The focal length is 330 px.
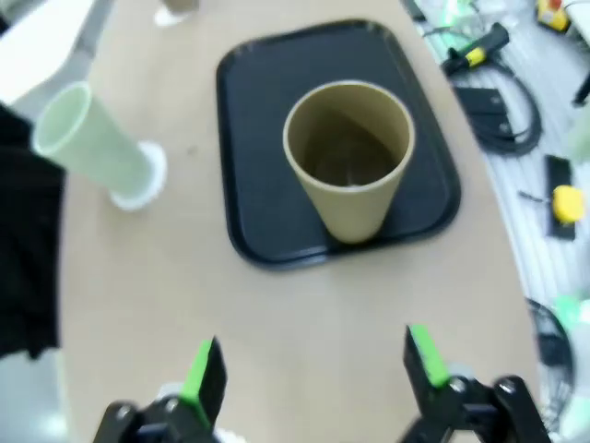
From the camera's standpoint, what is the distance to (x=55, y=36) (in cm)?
65.1

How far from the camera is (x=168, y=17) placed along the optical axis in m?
0.54

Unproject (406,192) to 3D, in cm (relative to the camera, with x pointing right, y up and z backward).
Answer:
(12.1, 3.7, -35.6)

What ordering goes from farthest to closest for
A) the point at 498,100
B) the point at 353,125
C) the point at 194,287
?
the point at 498,100
the point at 194,287
the point at 353,125

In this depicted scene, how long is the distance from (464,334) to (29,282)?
665 millimetres

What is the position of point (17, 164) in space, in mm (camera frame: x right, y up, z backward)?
(-507, 112, -453)

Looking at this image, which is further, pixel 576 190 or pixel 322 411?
pixel 576 190

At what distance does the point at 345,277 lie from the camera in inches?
13.47

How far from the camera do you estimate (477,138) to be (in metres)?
0.50

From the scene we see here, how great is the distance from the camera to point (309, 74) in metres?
0.42

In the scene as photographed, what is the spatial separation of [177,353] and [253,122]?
0.971 ft

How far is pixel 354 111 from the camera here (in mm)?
251

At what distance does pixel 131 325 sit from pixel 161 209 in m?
0.15

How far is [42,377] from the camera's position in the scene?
127.2cm

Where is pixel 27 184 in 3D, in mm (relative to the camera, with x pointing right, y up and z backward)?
(-484, 76, -463)

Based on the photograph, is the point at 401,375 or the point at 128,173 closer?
the point at 401,375

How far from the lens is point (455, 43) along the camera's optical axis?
0.58m

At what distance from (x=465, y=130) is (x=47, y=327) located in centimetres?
76.5

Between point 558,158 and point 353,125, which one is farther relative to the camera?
point 558,158

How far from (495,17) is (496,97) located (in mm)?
248

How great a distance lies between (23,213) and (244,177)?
0.41m

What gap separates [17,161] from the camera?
453mm

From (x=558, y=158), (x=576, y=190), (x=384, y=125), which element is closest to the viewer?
(x=384, y=125)
